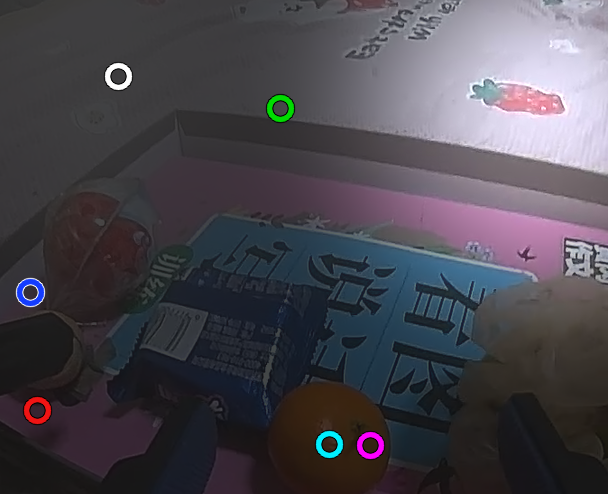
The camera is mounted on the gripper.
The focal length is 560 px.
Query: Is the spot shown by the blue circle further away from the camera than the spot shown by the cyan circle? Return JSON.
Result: {"result": true}
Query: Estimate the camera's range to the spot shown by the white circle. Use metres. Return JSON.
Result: {"result_m": 0.431}
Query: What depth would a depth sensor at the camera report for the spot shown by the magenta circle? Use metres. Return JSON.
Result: {"result_m": 0.148}
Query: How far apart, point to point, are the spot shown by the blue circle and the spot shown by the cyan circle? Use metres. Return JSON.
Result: {"result_m": 0.176}
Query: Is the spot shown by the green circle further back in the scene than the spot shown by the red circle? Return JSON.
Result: {"result": true}
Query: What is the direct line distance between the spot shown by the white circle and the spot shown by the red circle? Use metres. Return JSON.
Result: {"result_m": 0.317}
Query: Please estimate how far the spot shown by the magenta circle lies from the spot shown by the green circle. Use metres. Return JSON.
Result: {"result_m": 0.292}
